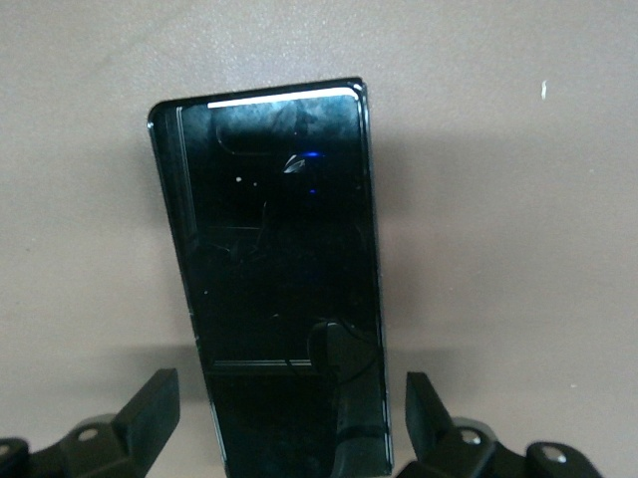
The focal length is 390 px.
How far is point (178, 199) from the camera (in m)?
0.128
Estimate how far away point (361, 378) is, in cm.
14.9
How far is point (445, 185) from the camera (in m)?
0.139
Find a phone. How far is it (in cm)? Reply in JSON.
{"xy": [278, 269], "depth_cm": 13.6}
